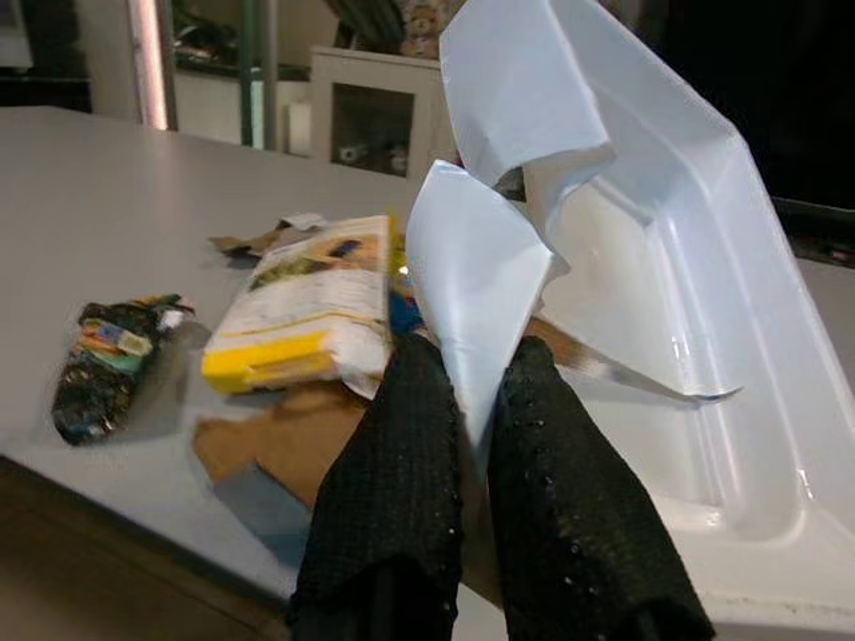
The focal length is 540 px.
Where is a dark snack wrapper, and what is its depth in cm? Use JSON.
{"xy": [123, 334], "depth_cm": 31.6}
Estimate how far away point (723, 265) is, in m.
0.187
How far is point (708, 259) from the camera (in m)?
0.191
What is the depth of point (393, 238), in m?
0.411
